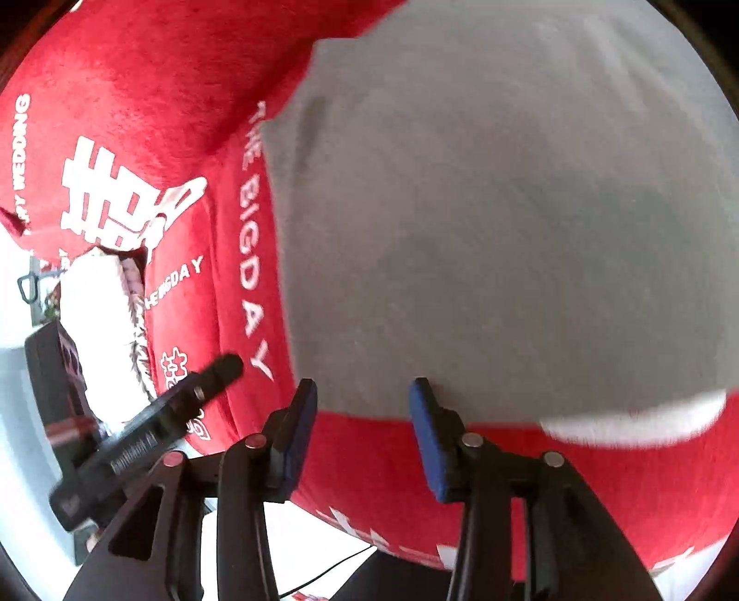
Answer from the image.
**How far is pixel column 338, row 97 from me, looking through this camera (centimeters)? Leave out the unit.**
14.2

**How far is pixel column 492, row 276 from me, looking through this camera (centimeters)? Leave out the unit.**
10.7

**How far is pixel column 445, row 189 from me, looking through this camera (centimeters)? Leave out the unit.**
11.3

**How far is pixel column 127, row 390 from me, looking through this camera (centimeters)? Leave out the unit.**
52.4

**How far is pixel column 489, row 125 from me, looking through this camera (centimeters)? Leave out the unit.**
9.6

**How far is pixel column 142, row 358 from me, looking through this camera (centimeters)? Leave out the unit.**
55.2

